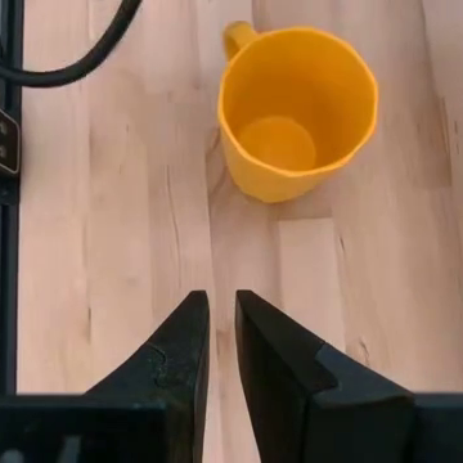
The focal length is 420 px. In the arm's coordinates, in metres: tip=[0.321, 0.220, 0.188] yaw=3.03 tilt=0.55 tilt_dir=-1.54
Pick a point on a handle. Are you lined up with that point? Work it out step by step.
Handle: pixel (238, 34)
Where the gripper would land: (223, 310)
Gap right in the image ≈ 0.011 m
Gap up in the image ≈ 0.180 m
Image right, in the arm's axes = (cos(yaw), sin(yaw)) = (cos(3.03), sin(3.03)) = (-0.994, 0.111)
Image up, in the arm's axes = (-sin(yaw), cos(yaw)) = (-0.111, -0.994)
Move = gap right * image right + gap up * image up = 0.011 * (-0.994, 0.111) + 0.180 * (-0.111, -0.994) = (-0.031, -0.178) m
Target = tip + move = (0.321, 0.220) + (-0.031, -0.178) = (0.290, 0.042) m
Distance to move = sqrt((-0.031)^2 + (-0.178)^2) = 0.181 m
Lined up (within 0.02 m)? 0.181 >= 0.02, so no
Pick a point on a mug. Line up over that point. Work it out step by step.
Mug: pixel (299, 85)
Where the gripper would land: (223, 310)
Gap right in the image ≈ 0.049 m
Gap up in the image ≈ 0.141 m
Image right, in the arm's axes = (cos(yaw), sin(yaw)) = (cos(3.03), sin(3.03)) = (-0.994, 0.111)
Image up, in the arm's axes = (-sin(yaw), cos(yaw)) = (-0.111, -0.994)
Move = gap right * image right + gap up * image up = 0.049 * (-0.994, 0.111) + 0.141 * (-0.111, -0.994) = (-0.064, -0.135) m
Target = tip + move = (0.321, 0.220) + (-0.064, -0.135) = (0.257, 0.085) m
Distance to move = sqrt((-0.064)^2 + (-0.135)^2) = 0.149 m
Lined up to begin with (within 0.02 m)? 0.149 >= 0.02, so no
